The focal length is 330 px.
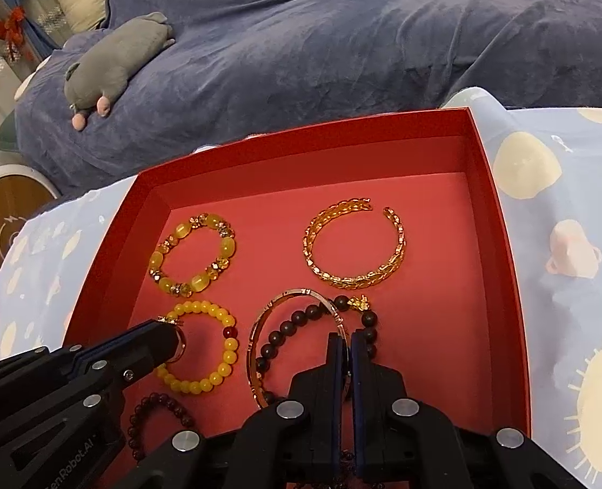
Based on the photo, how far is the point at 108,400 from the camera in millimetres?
93

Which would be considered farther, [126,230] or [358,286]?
[126,230]

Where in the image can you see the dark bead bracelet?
(313, 314)

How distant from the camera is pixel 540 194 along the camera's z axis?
14.7 cm

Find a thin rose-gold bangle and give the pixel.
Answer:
(292, 295)

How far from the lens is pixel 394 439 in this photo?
0.222 feet

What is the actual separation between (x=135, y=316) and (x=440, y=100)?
64.0 centimetres

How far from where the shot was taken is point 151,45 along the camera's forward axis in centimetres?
86.7

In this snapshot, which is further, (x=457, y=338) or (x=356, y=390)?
(x=457, y=338)

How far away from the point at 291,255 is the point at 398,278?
0.218 ft

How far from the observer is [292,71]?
1.999 ft

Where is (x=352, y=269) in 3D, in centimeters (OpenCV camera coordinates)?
(2.8, 1.4, 17.8)

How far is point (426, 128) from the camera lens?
0.169m

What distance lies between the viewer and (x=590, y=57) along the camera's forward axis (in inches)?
15.44

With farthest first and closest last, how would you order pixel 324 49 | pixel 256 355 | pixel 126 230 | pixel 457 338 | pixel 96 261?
pixel 324 49, pixel 126 230, pixel 96 261, pixel 256 355, pixel 457 338

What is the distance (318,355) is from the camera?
15.8 centimetres

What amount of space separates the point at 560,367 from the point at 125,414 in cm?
24.5

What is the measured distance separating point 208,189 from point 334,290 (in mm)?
131

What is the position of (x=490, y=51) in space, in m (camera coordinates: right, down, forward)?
(0.336, -0.369, 0.475)
